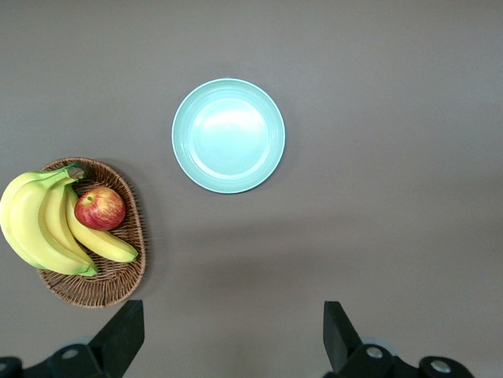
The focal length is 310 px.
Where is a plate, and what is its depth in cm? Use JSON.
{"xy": [228, 133], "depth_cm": 54.6}
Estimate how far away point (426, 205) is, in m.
0.568
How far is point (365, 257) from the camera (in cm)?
57.8
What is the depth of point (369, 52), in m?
0.535
